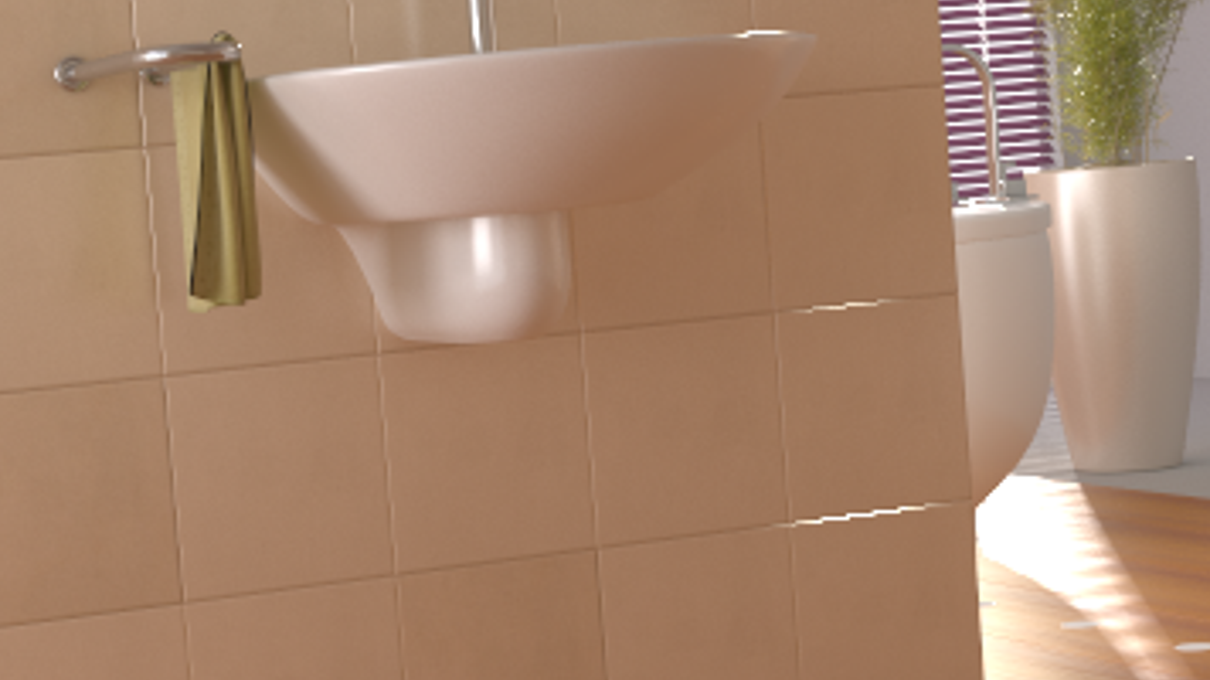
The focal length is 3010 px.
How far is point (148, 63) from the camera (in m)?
3.302
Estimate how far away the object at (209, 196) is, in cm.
334.7
